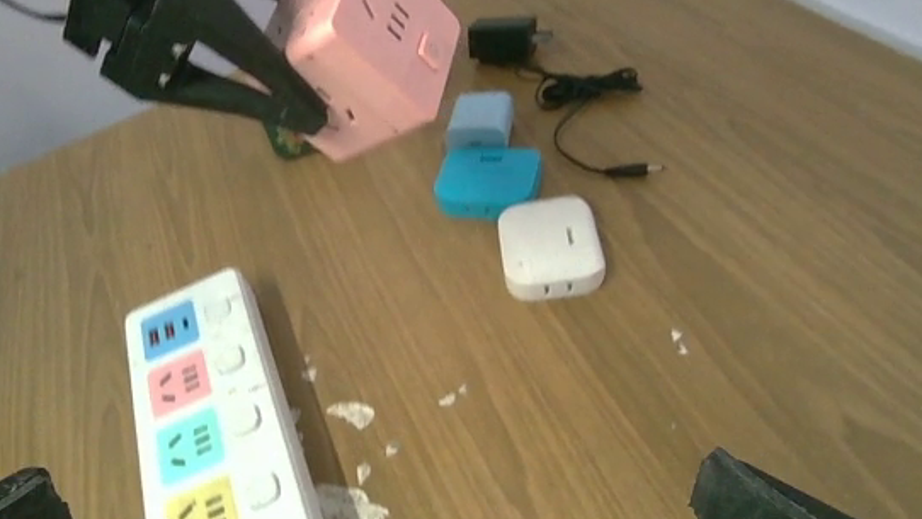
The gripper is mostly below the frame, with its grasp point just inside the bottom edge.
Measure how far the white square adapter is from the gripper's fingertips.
31.1 cm

